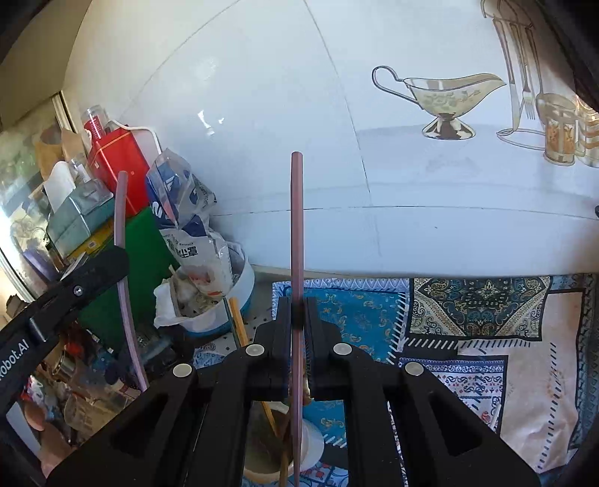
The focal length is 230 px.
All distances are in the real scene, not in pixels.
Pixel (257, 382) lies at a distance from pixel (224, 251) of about 28.4 cm.
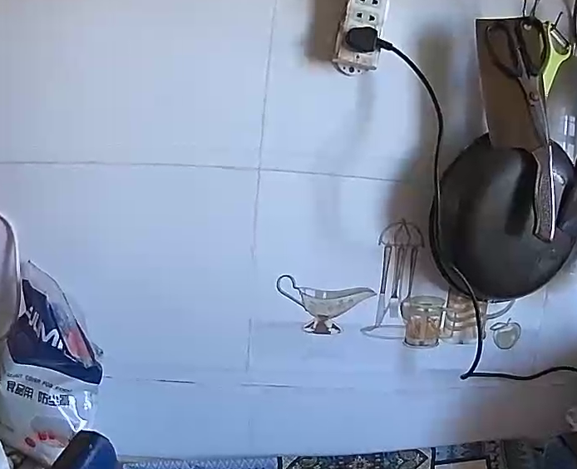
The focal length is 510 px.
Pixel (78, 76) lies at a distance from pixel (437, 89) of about 47.8 cm.
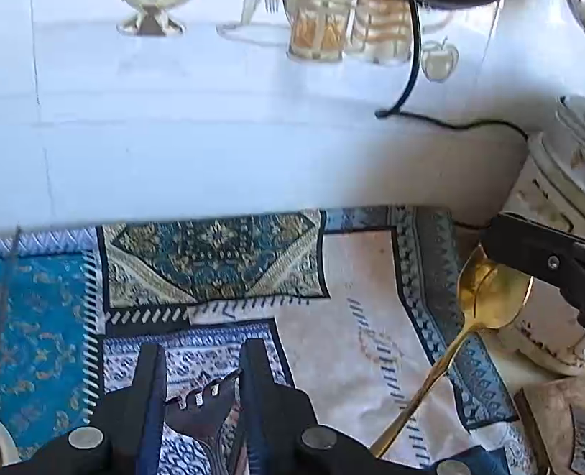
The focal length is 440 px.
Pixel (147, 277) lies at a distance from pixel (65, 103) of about 20.4 cm.
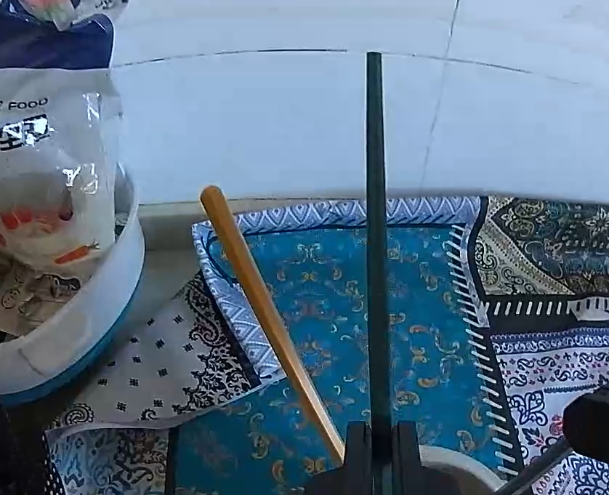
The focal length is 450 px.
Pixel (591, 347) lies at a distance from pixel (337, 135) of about 26.6 cm.
